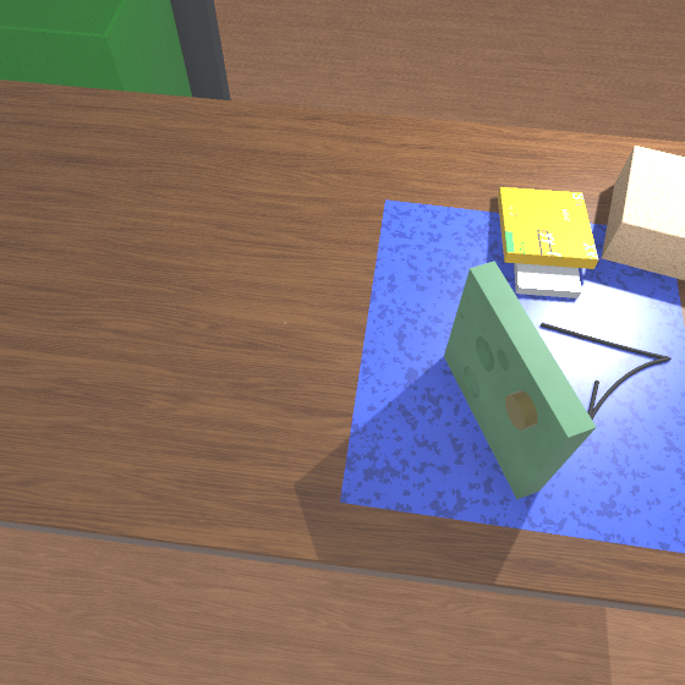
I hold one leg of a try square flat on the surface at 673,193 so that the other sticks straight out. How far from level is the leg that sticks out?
90 degrees

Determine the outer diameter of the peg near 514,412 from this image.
1 inch

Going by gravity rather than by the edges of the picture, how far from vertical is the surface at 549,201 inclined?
82 degrees

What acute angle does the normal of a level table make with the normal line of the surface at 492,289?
0 degrees

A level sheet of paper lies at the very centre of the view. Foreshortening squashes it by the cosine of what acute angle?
31 degrees

